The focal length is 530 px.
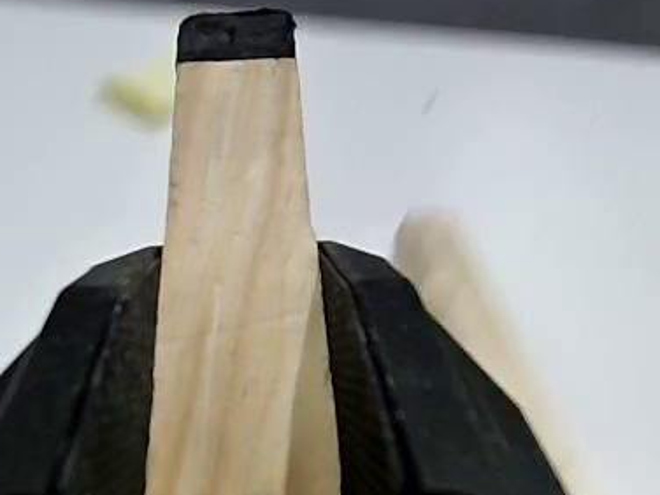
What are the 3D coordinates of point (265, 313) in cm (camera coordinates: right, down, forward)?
(-1.1, 1.1, 8.8)

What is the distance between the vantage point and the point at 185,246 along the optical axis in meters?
0.092

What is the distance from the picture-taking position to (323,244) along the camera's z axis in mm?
95

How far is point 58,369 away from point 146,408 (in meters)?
0.020

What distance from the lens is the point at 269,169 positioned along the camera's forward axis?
0.102 m

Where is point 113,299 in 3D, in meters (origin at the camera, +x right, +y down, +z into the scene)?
(-0.030, 0.007, 0.070)

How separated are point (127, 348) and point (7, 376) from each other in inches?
0.61

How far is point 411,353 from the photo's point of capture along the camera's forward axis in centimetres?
6.6

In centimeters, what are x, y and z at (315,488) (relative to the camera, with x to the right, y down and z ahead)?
(-0.2, 3.4, 7.6)

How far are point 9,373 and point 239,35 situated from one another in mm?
88

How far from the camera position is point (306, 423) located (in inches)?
3.15

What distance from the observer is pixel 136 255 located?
0.089 m

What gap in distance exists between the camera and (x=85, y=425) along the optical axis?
0.056m

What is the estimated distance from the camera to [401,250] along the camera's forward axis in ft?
0.918

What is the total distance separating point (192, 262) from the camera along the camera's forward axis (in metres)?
0.091
